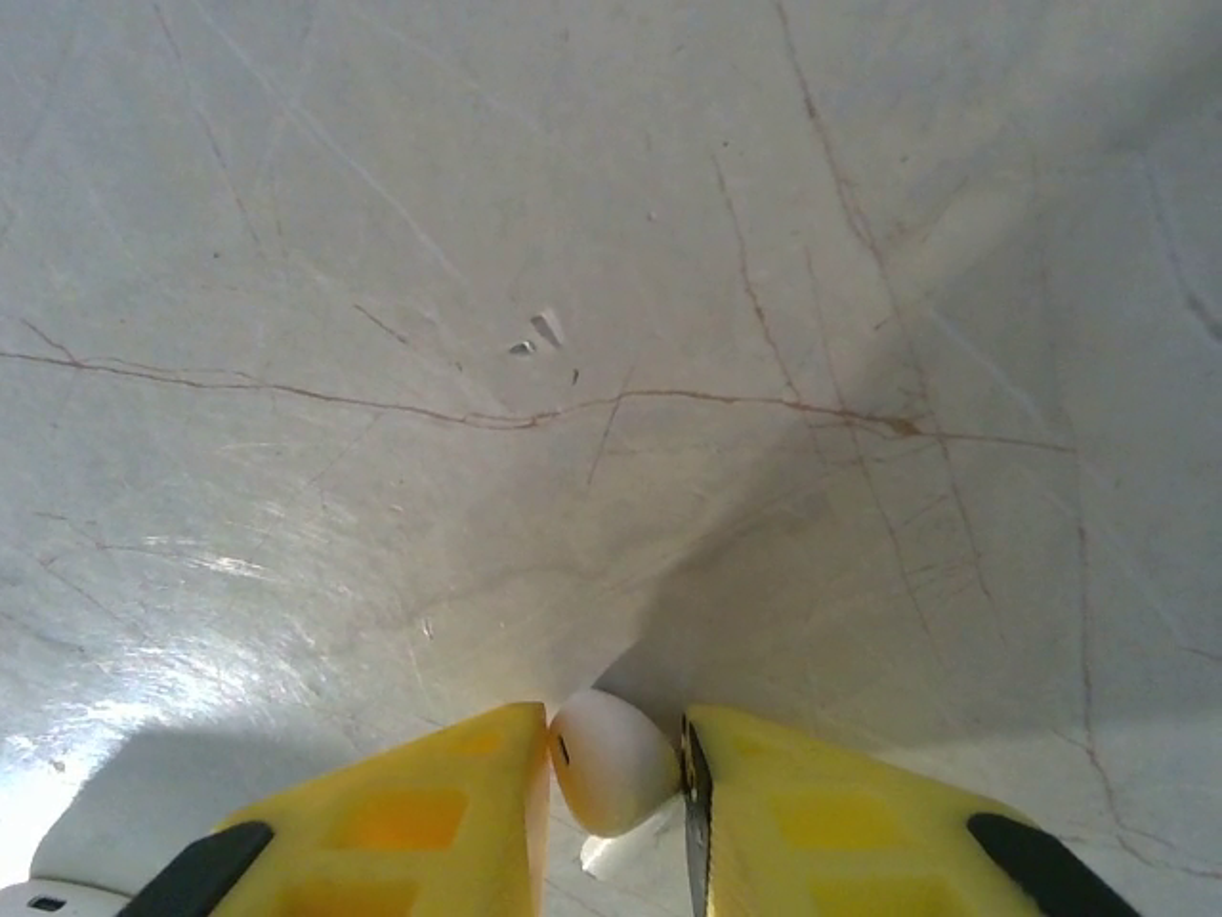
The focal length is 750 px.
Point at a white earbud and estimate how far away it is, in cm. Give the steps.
Location: (611, 759)
Edges: (565, 699), (650, 815)
Apparent size = √((650 − 565)² + (815 − 699)²) = 144 px
True size ≈ 1.6 cm
Distance from the camera = focal length × true size / apparent size = 750 × 1.6 / 144 = 8.3 cm
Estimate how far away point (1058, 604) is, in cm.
7.2
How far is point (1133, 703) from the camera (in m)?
0.075
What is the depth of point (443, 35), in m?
0.063
